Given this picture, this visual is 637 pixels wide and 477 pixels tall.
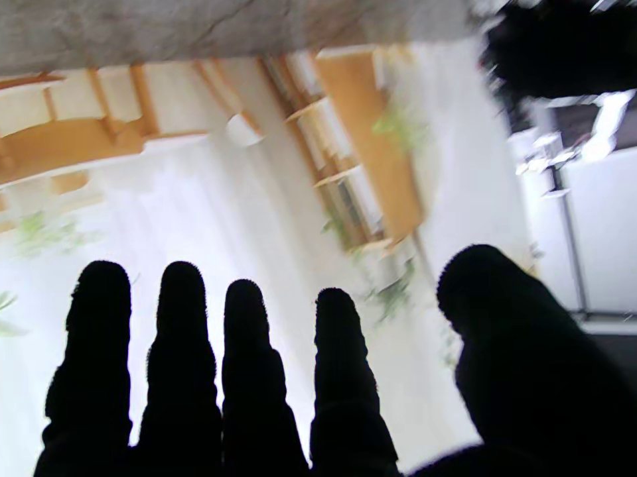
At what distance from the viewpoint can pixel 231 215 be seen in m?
0.46

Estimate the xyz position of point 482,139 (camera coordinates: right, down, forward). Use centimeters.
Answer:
(36.8, -22.7, 88.5)

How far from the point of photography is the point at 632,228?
9.209ft

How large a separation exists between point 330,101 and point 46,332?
53.0 cm

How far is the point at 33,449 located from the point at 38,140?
0.31m

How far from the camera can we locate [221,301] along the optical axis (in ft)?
1.39

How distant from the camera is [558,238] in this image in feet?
9.37

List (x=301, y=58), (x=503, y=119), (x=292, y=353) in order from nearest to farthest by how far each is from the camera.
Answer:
(x=292, y=353) → (x=301, y=58) → (x=503, y=119)

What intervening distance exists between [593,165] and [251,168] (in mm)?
3025

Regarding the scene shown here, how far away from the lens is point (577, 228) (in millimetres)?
2942

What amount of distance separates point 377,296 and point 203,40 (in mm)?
434

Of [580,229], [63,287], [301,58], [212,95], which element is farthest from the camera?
[580,229]

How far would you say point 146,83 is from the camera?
44.6 cm

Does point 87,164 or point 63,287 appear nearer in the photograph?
point 63,287

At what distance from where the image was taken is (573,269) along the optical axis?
9.657ft

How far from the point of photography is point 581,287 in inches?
119.77

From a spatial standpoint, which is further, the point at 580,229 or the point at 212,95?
the point at 580,229

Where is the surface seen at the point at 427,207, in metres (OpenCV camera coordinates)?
(0.211, -0.061, 0.750)

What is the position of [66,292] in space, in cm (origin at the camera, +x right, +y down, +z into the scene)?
(-25.5, 5.5, 33.5)

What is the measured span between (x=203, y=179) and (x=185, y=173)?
0.02 meters

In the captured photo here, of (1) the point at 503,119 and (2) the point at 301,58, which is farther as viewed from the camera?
(1) the point at 503,119

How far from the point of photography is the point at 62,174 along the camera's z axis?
359mm

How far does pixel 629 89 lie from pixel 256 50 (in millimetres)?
441
